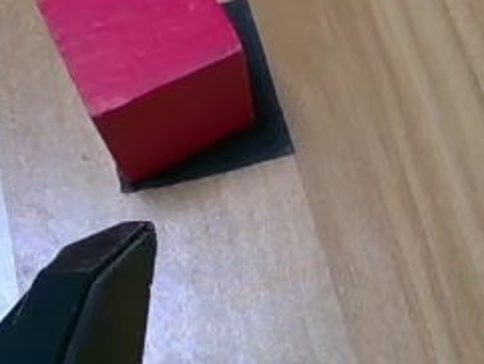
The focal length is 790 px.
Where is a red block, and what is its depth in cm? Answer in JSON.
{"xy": [147, 39], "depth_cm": 18.7}
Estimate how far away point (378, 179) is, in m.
0.216
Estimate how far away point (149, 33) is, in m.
0.188
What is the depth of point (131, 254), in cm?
11.1
